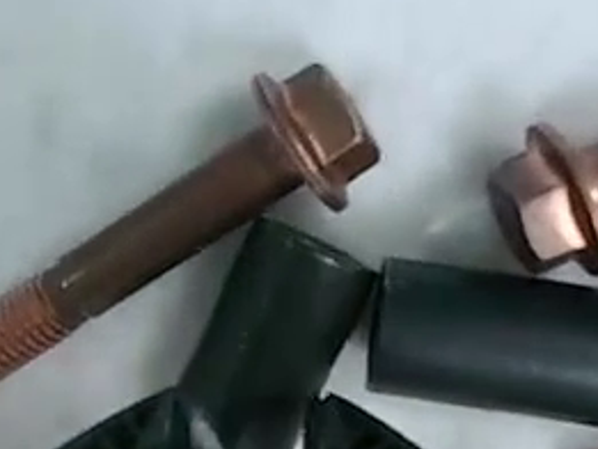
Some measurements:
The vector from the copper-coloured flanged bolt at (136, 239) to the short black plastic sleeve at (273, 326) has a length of 21 mm.
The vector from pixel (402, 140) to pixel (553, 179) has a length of 23 mm.
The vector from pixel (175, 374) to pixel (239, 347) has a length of 17 mm.
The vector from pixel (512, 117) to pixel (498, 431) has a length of 41 mm.
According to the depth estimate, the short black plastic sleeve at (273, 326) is 126 mm from the camera.
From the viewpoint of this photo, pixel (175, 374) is 140 mm away.
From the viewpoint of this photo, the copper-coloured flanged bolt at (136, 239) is 130 mm away.
